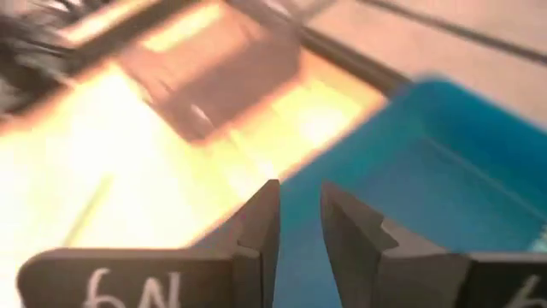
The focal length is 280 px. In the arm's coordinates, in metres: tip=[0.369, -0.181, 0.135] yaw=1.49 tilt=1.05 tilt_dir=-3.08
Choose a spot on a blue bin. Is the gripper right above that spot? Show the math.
Blue bin: pixel (427, 171)
Spot straight below the gripper: (330, 286)
Gap right in the image ≈ 0.099 m
Gap up in the image ≈ 0.089 m
Image right, in the arm's axes = (cos(yaw), sin(yaw)) = (cos(1.49), sin(1.49)) = (0.081, 0.997)
Image up, in the arm's axes = (-sin(yaw), cos(yaw)) = (-0.997, 0.081)
Move = gap right × image right + gap up × image up = 0.099 × (0.081, 0.997) + 0.089 × (-0.997, 0.081) = (-0.081, 0.106) m
Target = tip + move = (0.369, -0.181) + (-0.081, 0.106) = (0.288, -0.075) m
Length of the move = √((-0.081)² + 0.106²) = 0.133 m
Lined up (within 0.02 m)? 0.133 ≥ 0.02, so no
